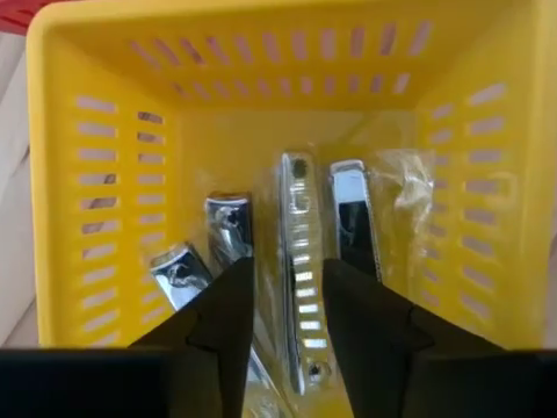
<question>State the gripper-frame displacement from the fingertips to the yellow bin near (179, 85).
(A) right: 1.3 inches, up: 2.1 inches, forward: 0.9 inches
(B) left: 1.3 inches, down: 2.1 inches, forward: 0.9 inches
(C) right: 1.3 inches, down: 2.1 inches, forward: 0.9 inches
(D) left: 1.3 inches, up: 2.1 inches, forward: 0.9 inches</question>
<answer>(D) left: 1.3 inches, up: 2.1 inches, forward: 0.9 inches</answer>
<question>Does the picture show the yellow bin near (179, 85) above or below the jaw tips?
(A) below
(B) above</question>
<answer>(B) above</answer>
